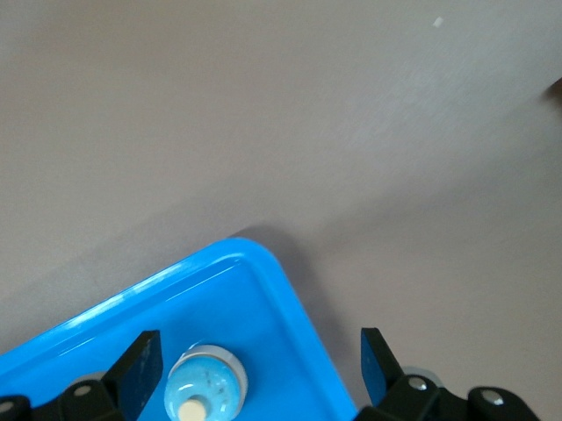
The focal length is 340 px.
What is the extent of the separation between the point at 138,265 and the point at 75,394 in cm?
19.6

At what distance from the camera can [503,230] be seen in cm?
26.4

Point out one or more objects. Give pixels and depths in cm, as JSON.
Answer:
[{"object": "bell", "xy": [207, 396], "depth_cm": 25.3}]

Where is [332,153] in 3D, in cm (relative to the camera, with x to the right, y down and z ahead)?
(3.9, -4.6, 27.1)

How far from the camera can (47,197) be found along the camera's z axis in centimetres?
29.0

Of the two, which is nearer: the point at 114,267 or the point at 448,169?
the point at 448,169

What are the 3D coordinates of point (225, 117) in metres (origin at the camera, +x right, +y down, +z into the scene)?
(-0.047, -0.076, 0.276)

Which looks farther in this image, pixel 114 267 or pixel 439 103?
pixel 114 267

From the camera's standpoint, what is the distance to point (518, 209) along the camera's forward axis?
0.262 metres

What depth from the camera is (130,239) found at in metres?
0.287

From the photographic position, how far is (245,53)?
27.1cm

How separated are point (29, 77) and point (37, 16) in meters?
0.051

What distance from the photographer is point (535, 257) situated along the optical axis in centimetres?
26.3

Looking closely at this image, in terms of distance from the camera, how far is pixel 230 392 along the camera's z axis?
0.850 feet

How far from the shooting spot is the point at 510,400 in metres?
0.094

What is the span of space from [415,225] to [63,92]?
1.023ft

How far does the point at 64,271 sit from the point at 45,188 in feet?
0.243
